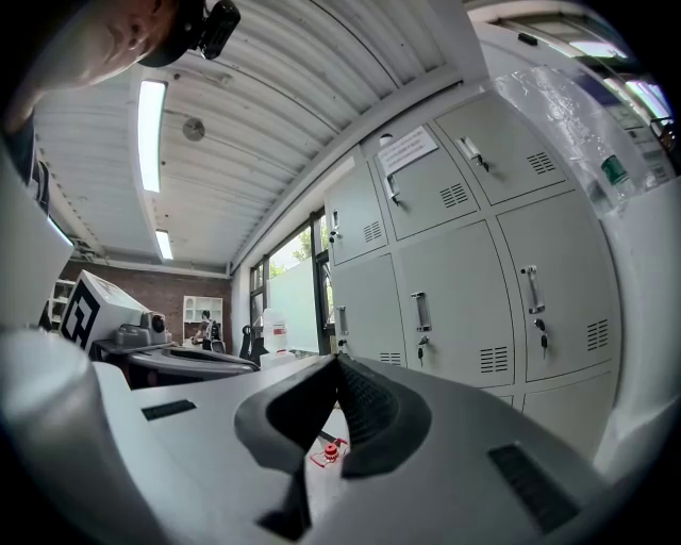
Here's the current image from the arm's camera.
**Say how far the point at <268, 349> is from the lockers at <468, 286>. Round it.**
168 cm.

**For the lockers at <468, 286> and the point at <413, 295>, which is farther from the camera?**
The point at <413, 295>.

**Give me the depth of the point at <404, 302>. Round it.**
45 cm.

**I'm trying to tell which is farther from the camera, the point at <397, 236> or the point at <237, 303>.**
The point at <237, 303>.

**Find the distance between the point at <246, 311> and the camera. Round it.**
347 cm.

